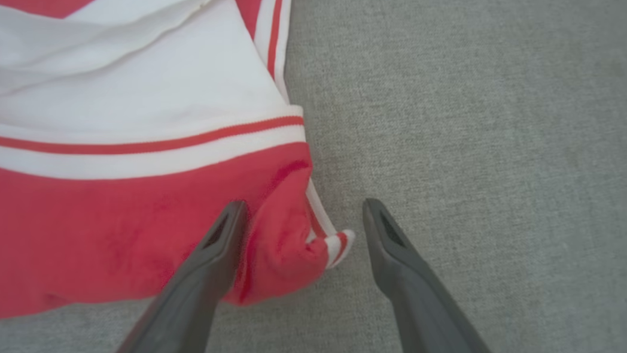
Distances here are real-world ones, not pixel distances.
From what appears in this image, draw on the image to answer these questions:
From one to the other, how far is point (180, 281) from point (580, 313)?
14.6 cm

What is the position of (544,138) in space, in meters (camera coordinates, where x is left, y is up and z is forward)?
(-0.100, 0.017, 0.125)

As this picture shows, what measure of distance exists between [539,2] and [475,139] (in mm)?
88

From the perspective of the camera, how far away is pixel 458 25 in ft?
0.46

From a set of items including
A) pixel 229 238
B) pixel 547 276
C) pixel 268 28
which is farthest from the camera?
pixel 268 28

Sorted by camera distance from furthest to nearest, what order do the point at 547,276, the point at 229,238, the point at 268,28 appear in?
the point at 268,28 > the point at 547,276 > the point at 229,238

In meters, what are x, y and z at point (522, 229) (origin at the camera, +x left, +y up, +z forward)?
(-0.084, -0.021, 0.114)

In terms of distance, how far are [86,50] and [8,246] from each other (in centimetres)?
8.6

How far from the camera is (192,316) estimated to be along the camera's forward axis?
0.213ft

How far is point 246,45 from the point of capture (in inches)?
5.32

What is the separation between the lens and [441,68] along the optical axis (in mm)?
134

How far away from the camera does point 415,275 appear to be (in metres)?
0.07

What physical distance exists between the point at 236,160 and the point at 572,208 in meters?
0.14

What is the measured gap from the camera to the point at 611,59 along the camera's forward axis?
13.9 centimetres

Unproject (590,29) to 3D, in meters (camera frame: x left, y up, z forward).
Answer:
(-0.138, 0.074, 0.144)

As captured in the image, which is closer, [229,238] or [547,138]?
[229,238]

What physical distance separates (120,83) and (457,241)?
15.6 centimetres

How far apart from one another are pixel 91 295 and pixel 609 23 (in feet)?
0.88

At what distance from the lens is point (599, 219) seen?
116 mm

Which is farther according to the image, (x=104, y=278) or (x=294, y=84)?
(x=294, y=84)

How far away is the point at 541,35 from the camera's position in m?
0.14

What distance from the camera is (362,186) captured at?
118 millimetres

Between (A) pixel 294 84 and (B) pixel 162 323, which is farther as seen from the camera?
(A) pixel 294 84
